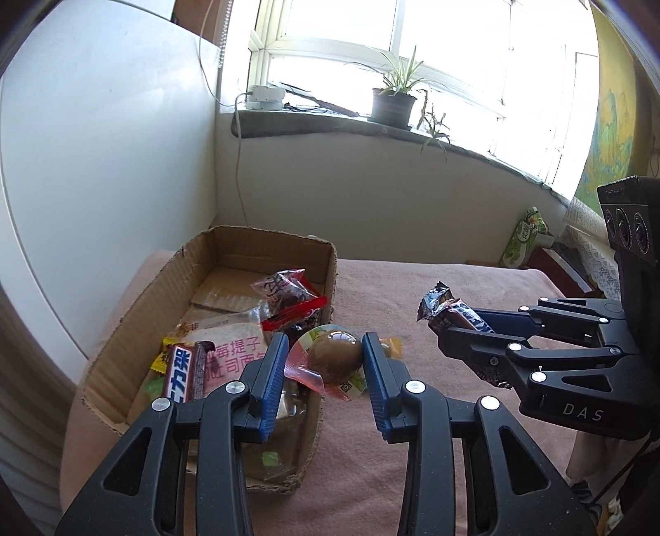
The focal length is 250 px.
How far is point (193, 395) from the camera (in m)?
0.136
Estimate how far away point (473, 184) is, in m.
0.747
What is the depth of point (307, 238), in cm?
29.7
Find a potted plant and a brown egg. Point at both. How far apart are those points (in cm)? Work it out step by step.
Potted plant: pixel (392, 101), depth ≈ 60.2 cm
Brown egg: pixel (335, 352), depth ≈ 11.1 cm
Offset across the image ≈ 57.6 cm
Depth offset = 60.2 - 11.1 = 49.1 cm
Distance = sqrt(offset across the image^2 + depth offset^2) = sqrt(57.6^2 + 49.1^2) = 75.7 cm
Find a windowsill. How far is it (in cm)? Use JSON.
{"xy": [258, 123], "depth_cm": 58.4}
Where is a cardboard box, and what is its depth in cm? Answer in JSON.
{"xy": [237, 255], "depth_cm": 32.2}
